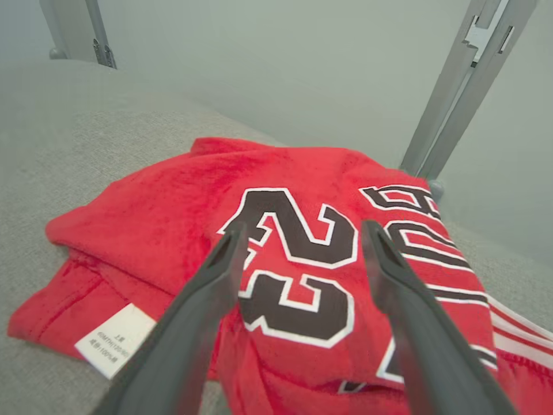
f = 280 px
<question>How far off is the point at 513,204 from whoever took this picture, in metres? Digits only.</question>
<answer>0.462</answer>
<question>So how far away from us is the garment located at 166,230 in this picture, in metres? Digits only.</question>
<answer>0.189</answer>
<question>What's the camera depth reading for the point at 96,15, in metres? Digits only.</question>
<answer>0.861</answer>
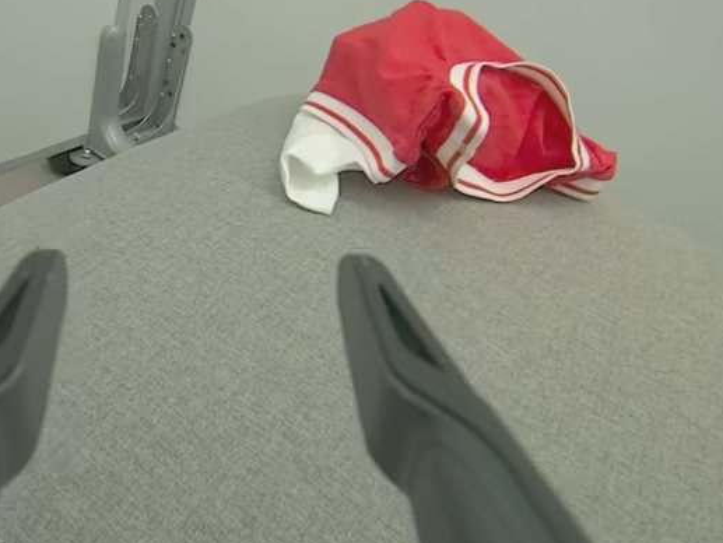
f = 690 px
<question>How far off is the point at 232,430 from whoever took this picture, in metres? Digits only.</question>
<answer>0.257</answer>
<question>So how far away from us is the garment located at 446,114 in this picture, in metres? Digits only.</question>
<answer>0.385</answer>
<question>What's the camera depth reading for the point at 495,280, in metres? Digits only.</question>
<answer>0.388</answer>
